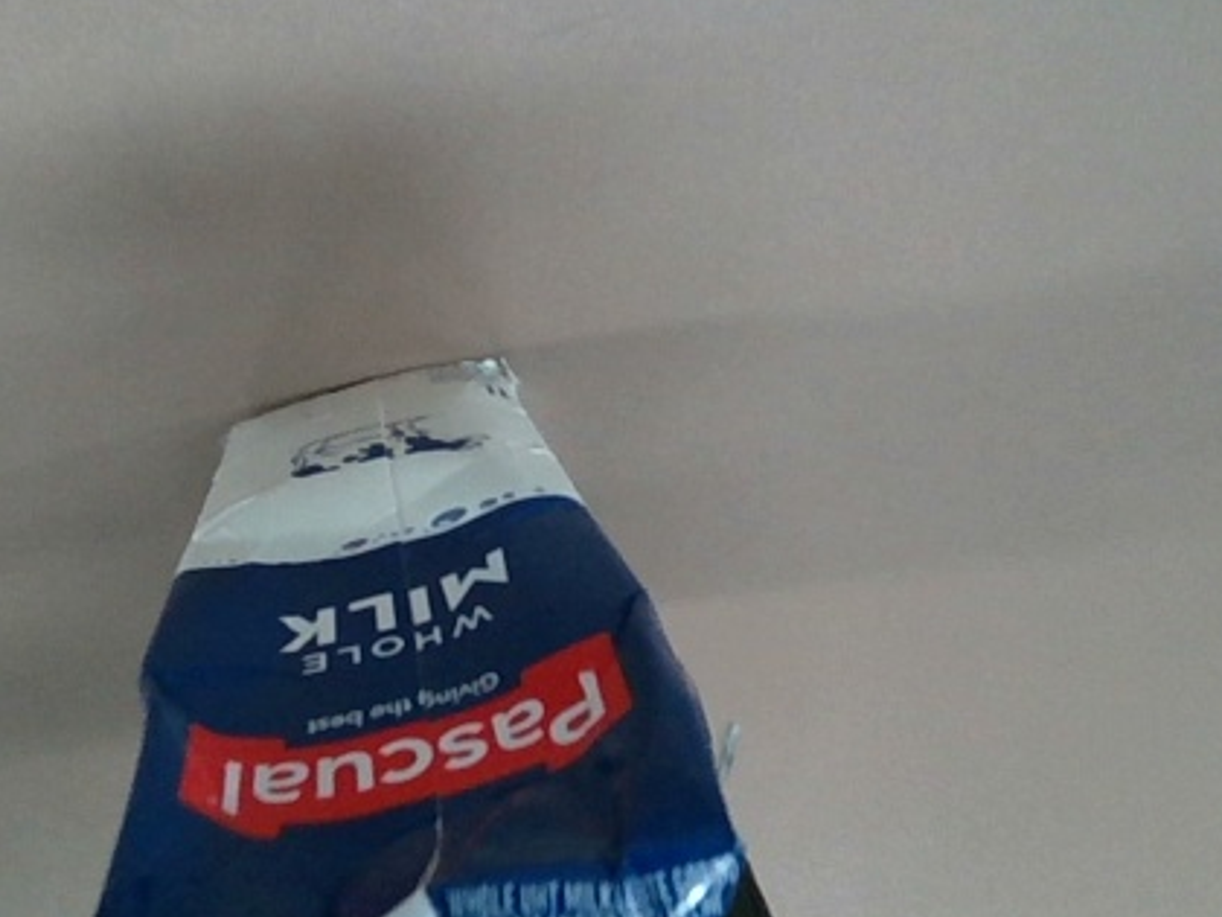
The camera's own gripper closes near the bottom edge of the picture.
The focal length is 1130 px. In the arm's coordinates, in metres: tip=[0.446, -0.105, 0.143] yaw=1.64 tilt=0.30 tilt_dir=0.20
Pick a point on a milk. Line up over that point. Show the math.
Milk: pixel (405, 769)
Where the gripper would land: (447, 491)
Gap right in the image: about -0.002 m
Gap up in the image: about 0.041 m (as if seen from straight overhead; perspective puts the point's pixel below the landing spot)
Image right, in the arm's axes = (cos(yaw), sin(yaw)) = (cos(1.64), sin(1.64)) = (-0.069, 0.998)
Image up, in the arm's axes = (-sin(yaw), cos(yaw)) = (-0.998, -0.069)
Move = gap right * image right + gap up * image up = -0.002 * (-0.069, 0.998) + 0.041 * (-0.998, -0.069) = (-0.041, -0.005) m
Target = tip + move = (0.446, -0.105) + (-0.041, -0.005) = (0.405, -0.110) m
Length of the move = sqrt((-0.041)^2 + (-0.005)^2) = 0.041 m
Lined up to begin with (within 0.02 m)? 0.041 >= 0.02, so no
